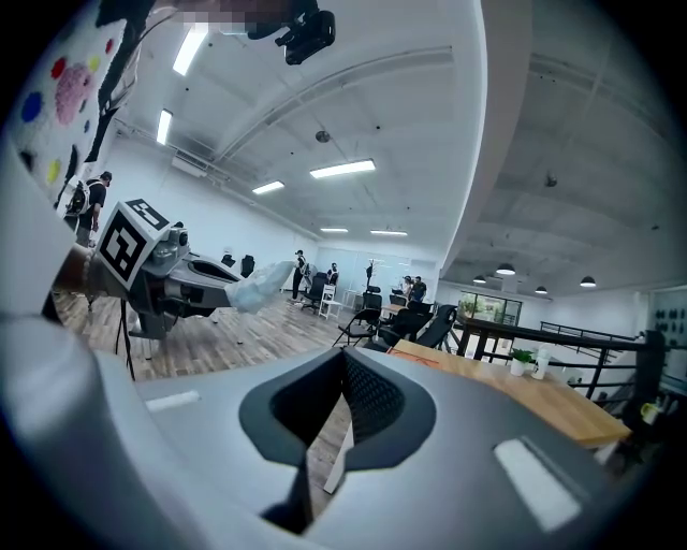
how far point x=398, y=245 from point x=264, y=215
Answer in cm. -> It comes to 506.3 cm.
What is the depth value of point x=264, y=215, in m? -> Its depth is about 5.480 m.
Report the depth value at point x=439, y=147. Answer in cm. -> Estimated at 223.4 cm.
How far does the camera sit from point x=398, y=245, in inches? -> Estimated at 227.7 in.
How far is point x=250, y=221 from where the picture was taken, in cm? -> Depth: 508.7 cm.
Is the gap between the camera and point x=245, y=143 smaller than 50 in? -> No
